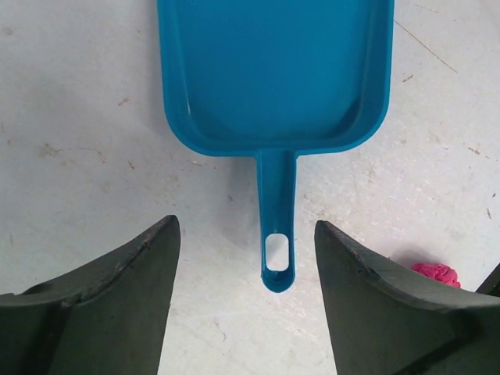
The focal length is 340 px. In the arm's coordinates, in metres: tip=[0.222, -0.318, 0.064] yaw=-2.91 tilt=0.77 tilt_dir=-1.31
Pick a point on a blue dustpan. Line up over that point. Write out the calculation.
Blue dustpan: at (275, 64)
Where the gripper would land: (248, 208)
Offset right in the image ≈ 0.016 m
Offset up in the image ≈ 0.082 m
Image right, in the arm's axes = (cos(yaw), sin(yaw)) = (cos(-2.91), sin(-2.91)) = (-0.973, -0.230)
Image up, in the arm's axes = (-sin(yaw), cos(yaw)) = (0.230, -0.973)
Move = offset right × image right + offset up × image up = 0.016 × (-0.973, -0.230) + 0.082 × (0.230, -0.973) = (0.003, -0.083) m
New position = tip + move = (0.222, -0.318) + (0.003, -0.083) = (0.225, -0.401) m
Length of the move = √(0.003² + (-0.083)²) = 0.083 m
Lined up before the move (within 0.02 m)? 0.083 ≥ 0.02, so no
